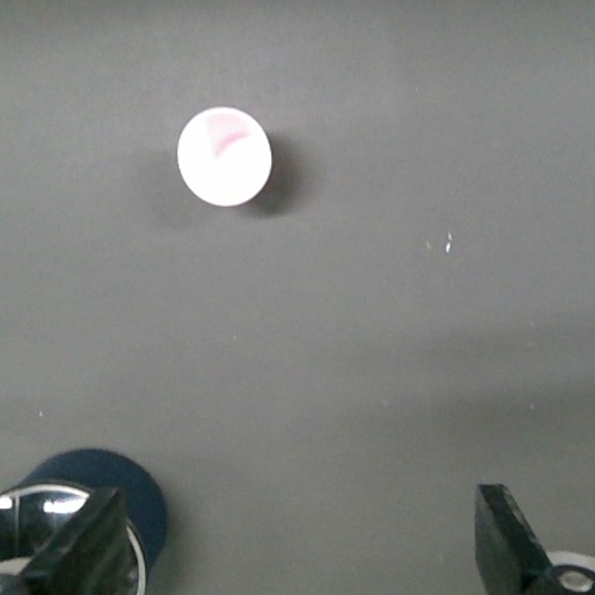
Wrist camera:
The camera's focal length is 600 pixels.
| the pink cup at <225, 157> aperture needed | 0.078 metres. |
